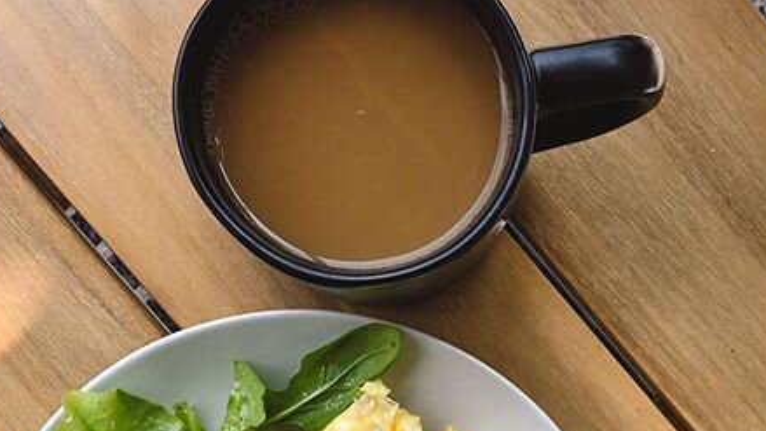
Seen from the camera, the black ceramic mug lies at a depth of 0.538 m.
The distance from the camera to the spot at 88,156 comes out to 0.624 m.
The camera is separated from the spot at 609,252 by 0.631 m.
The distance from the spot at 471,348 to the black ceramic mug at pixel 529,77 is 0.111 m.
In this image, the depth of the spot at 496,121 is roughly 0.562 m.
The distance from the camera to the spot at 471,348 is 0.626 m.
